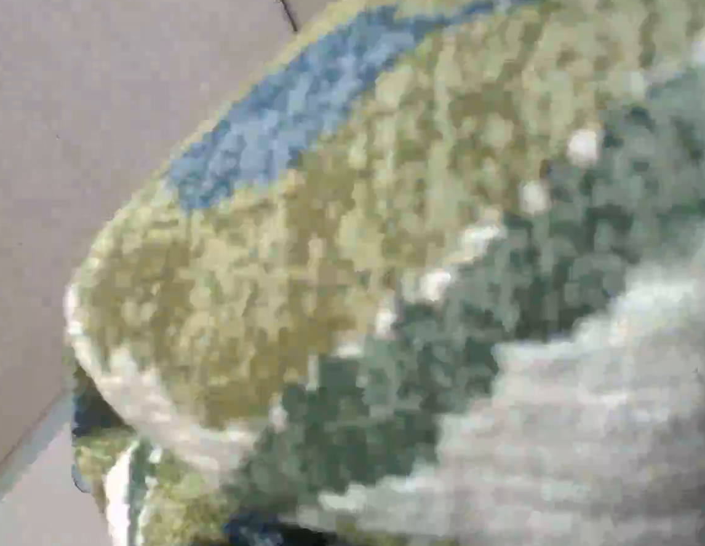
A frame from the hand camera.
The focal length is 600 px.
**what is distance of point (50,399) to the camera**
Approximately 148.5 cm

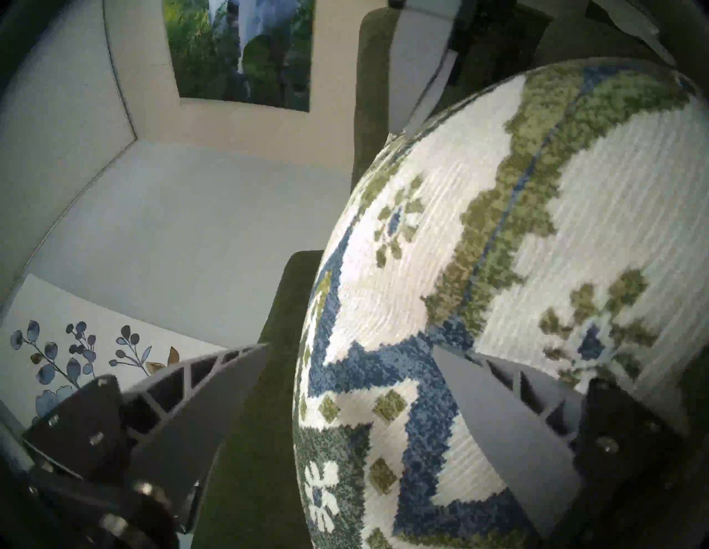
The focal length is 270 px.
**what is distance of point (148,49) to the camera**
Approximately 112.0 cm

